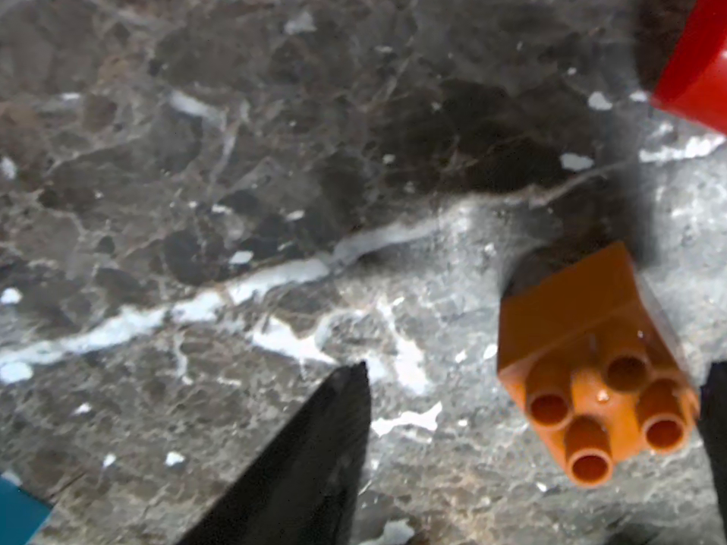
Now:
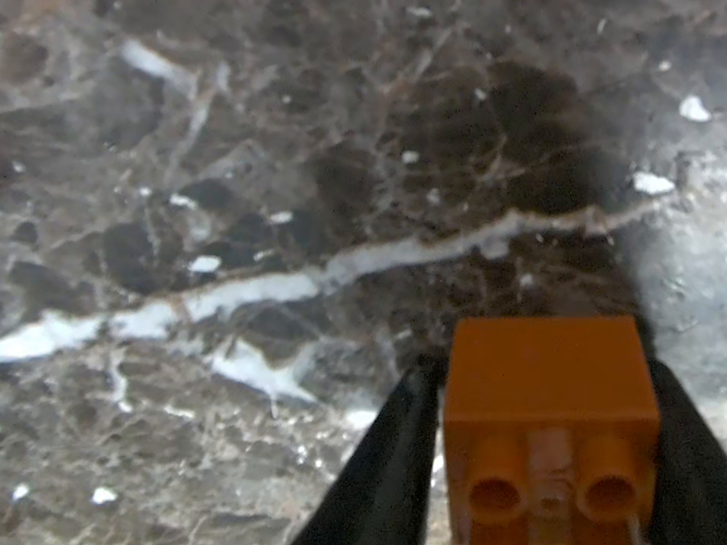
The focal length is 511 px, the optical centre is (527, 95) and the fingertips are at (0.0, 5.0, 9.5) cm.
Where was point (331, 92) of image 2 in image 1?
[325, 115]
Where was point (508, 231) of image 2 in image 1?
[470, 210]
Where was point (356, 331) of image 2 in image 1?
[361, 302]
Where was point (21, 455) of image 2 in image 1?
[108, 428]
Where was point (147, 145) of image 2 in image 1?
[192, 168]
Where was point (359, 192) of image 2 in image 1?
[353, 189]
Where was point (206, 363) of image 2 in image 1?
[247, 339]
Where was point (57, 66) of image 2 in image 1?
[123, 115]
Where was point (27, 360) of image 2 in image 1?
[110, 348]
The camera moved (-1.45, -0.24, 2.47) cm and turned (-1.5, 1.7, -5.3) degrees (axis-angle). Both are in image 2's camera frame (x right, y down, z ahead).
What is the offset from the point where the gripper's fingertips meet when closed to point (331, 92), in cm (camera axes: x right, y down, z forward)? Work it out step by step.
In image 1: (325, 115)
Lens distortion: small
Without the rotation = (325, 115) rotated by (1.5, -1.7, 5.3) degrees = (307, 82)
Disparity in x = 307 - 331 = -24 px
Pixels from centre = 307 - 527 = -220 px
Depth = (focal length * move right - pixels from centre * move ahead) / disparity = (511 * (-1.45) - (-220) * 2.47) / (-24) = (-740.95 - (-543.4)) / (-24) = -197.55 / (-24) = 8.2 cm
Right of the camera = (x - centre x) * depth / focal length = (331 - 527) * 8.2 / 511 = -3.1 cm
Down from the camera = (y - centre y) * depth / focal length = (92 - 95) * 8.2 / 511 = 0.0 cm
Offset = (right, down, depth) - fingertips = (-3.1, 0.0, 8.2) - (0.0, 5.0, 9.5) = (-3.1, -5.0, -1.3) cm
Between the fingers? no
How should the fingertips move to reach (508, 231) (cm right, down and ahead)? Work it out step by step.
In image 1: (470, 210)
Lens distortion: small
Without the rotation = (470, 210) rotated by (1.5, -1.7, 5.3) degrees = (445, 190)
Disparity in x = 445 - 508 = -63 px
Pixels from centre = 445 - 527 = -82 px
Depth = (focal length * move right - pixels from centre * move ahead) / disparity = (511 * (-1.45) - (-82) * 2.47) / (-63) = (-740.95 - (-202.54)) / (-63) = -538.41 / (-63) = 8.5 cm
Right of the camera: about -0.3 cm
Down from the camera: about 2.1 cm
Offset = (right, down, depth) - fingertips = (-0.3, 2.1, 8.5) - (0.0, 5.0, 9.5) = (-0.3, -2.9, -1.0) cm
Between the fingers? no
